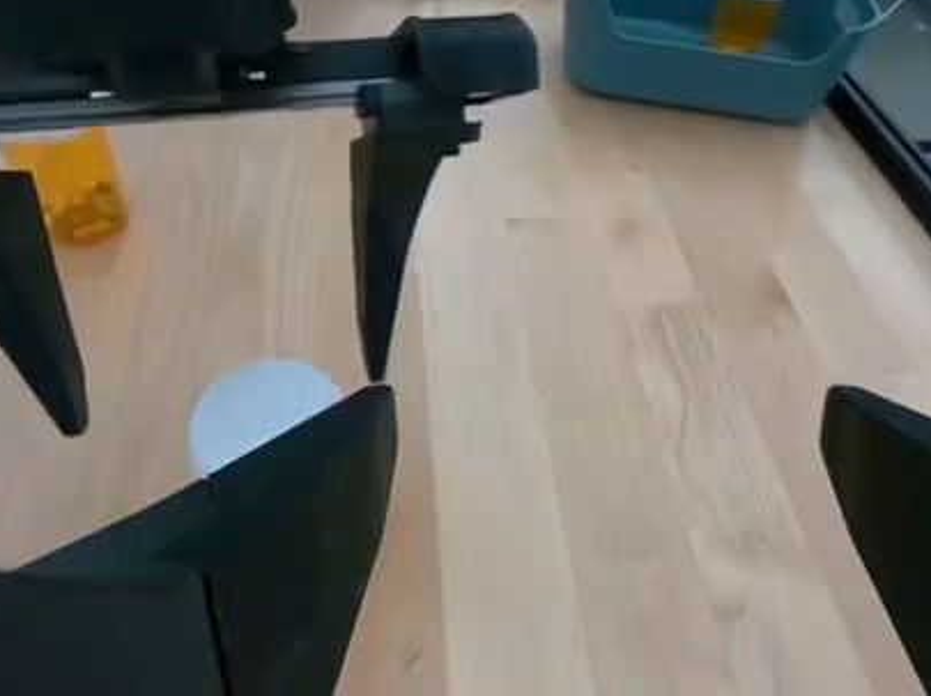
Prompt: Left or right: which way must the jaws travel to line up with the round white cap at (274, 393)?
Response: Left

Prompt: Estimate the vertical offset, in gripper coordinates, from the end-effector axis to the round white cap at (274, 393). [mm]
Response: Down 54 mm

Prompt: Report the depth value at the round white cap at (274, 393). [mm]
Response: 224 mm

